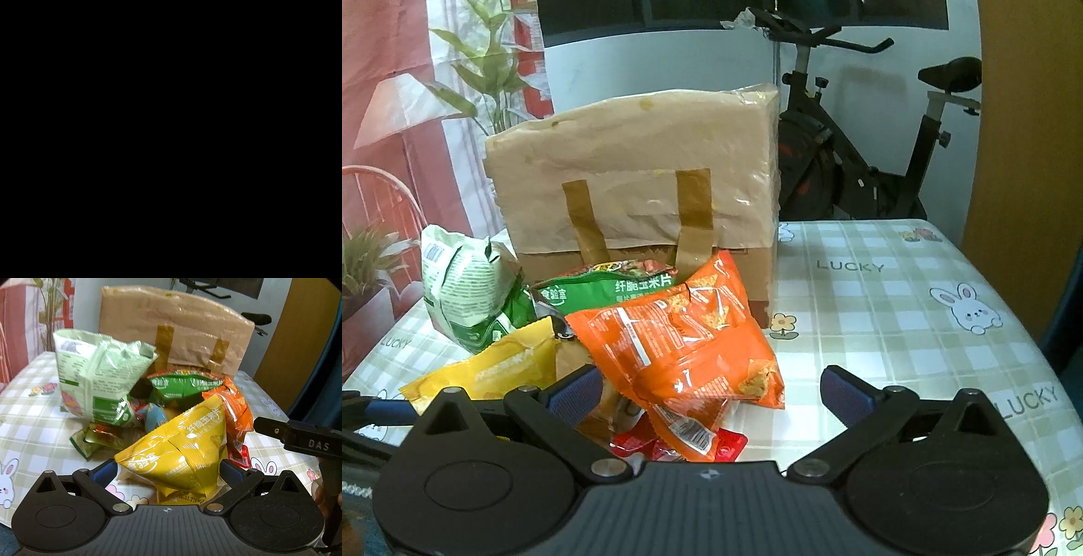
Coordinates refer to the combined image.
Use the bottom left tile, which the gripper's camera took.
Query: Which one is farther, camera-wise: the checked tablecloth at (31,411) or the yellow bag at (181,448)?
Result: checked tablecloth
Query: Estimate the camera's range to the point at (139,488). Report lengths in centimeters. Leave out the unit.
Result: 20.4
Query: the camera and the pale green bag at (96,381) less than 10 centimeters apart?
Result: no
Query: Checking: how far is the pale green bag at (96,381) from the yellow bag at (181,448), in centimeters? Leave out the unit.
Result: 12.2
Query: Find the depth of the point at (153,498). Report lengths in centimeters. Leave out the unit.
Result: 19.6
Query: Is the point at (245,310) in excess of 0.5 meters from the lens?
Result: yes
